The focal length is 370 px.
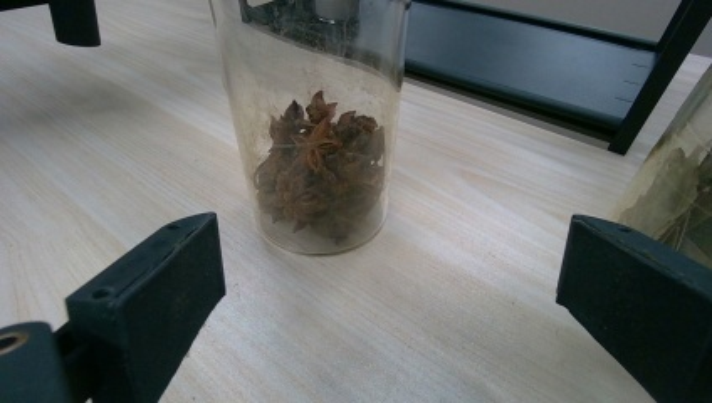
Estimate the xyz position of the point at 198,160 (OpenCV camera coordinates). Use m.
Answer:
(-0.090, -0.024, 0.209)

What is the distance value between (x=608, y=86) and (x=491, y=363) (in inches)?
10.13

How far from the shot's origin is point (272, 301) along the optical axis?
0.143 metres

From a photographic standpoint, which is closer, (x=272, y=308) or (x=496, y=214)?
(x=272, y=308)

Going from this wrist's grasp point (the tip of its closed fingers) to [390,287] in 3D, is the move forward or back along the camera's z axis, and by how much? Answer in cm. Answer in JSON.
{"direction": "forward", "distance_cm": 3.6}

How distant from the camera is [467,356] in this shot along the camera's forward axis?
128 millimetres

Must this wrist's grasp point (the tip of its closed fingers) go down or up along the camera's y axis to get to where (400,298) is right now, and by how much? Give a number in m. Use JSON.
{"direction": "down", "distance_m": 0.032}

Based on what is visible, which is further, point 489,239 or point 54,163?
point 54,163

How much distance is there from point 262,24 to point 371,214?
0.280ft

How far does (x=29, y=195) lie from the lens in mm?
184

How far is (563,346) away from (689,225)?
0.057m

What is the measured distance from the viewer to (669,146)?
11.4 cm

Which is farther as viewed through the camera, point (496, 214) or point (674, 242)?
point (496, 214)

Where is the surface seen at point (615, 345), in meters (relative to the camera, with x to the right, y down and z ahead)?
(0.056, 0.031, 0.078)

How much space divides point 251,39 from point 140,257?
70mm

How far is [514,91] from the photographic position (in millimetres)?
256

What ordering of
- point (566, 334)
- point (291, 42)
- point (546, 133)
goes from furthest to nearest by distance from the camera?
point (546, 133)
point (566, 334)
point (291, 42)

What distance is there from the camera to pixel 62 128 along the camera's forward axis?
231 millimetres

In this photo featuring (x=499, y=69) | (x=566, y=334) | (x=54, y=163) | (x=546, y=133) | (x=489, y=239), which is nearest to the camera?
(x=566, y=334)

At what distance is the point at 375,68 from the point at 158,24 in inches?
14.88

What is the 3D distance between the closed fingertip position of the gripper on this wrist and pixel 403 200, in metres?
0.078

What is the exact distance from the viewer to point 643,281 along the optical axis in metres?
0.070

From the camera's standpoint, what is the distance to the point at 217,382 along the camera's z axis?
0.120 metres

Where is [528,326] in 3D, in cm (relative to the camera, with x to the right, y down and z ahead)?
(6.5, 4.7, 13.7)

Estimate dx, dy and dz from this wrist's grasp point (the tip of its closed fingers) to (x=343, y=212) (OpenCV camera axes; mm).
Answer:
(-14, -2, 35)

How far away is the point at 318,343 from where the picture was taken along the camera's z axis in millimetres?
131

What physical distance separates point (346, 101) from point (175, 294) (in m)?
0.077
